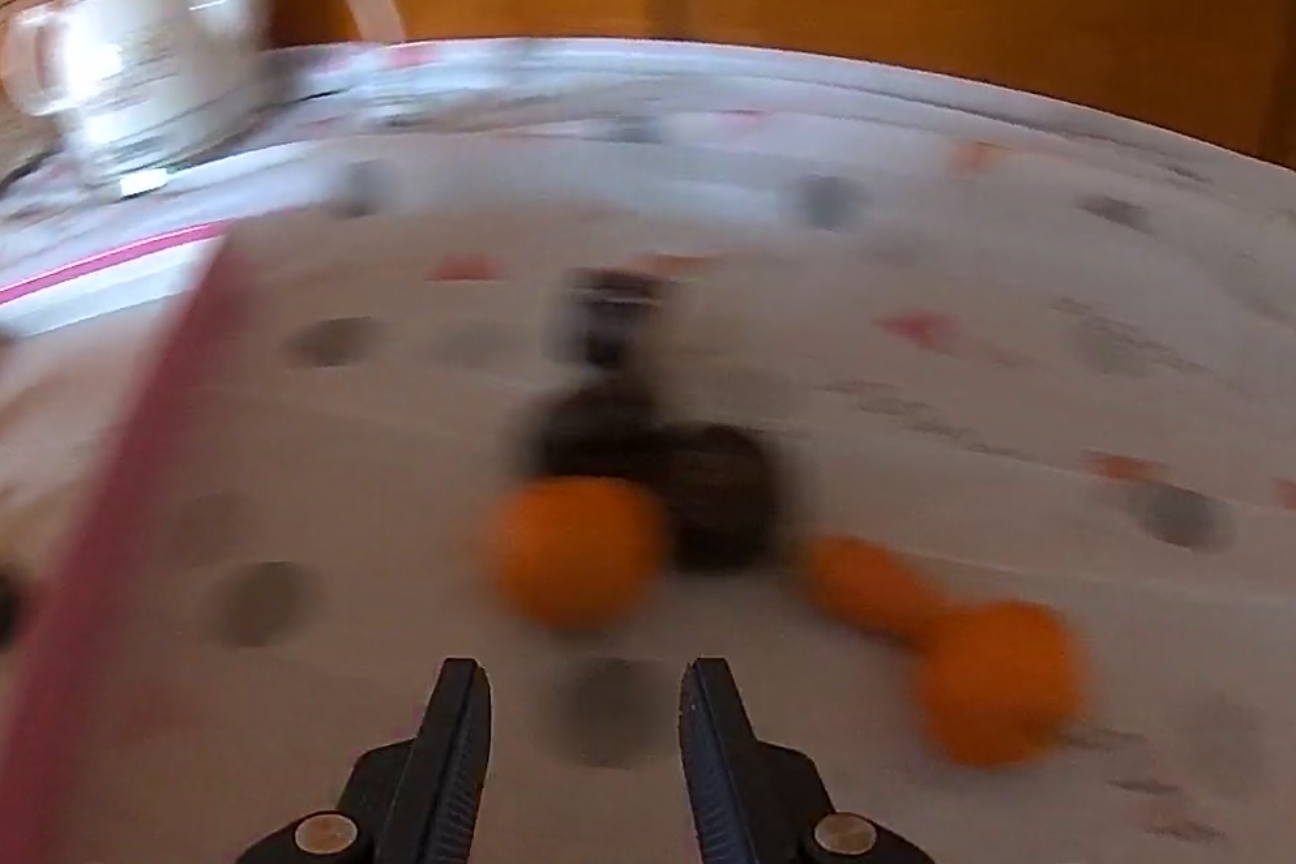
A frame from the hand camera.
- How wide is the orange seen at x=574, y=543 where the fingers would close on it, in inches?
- 1.6 inches.
